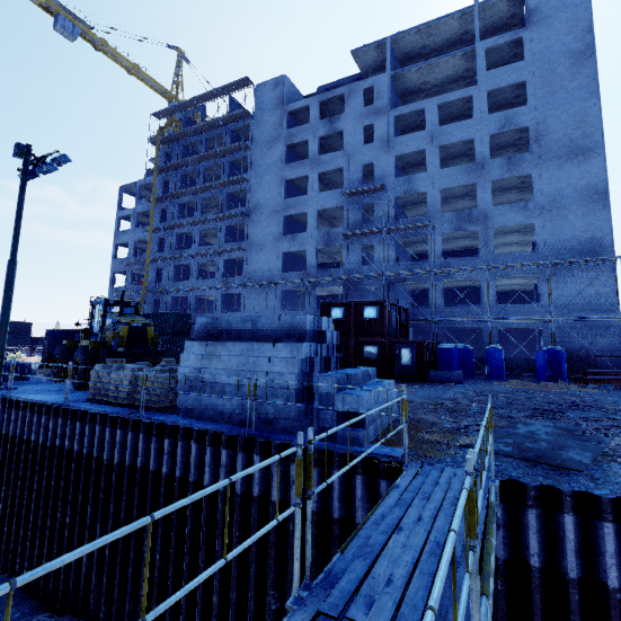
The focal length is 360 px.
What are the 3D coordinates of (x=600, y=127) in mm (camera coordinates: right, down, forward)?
(21296, -13439, 25250)

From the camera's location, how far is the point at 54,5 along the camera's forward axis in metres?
48.4

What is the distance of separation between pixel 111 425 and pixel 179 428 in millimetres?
2898

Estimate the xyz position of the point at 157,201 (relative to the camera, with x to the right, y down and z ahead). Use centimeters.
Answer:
(-1995, -1434, 4715)

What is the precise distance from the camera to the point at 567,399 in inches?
647

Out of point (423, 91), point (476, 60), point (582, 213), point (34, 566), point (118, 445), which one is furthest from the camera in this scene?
point (423, 91)

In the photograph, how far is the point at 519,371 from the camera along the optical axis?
87.1 ft

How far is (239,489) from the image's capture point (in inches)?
342

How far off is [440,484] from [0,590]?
5.79 m

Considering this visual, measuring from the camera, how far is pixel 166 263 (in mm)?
46041

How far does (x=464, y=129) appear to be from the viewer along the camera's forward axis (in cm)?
2985

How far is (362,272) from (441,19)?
24.5 meters

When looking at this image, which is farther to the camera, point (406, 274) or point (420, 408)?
point (406, 274)

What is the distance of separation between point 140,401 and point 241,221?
1242 inches

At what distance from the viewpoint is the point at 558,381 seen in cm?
2150

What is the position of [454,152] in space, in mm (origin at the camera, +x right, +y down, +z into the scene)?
(13510, -14798, 32698)

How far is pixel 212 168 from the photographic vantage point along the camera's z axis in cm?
4576

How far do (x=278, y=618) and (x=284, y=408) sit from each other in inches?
168

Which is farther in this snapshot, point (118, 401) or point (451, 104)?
point (451, 104)

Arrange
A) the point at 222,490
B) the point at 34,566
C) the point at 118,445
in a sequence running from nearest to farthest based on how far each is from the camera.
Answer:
the point at 222,490 → the point at 118,445 → the point at 34,566

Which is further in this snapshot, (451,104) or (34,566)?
(451,104)

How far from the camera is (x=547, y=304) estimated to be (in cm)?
2601

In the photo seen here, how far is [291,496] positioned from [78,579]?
8.19 metres
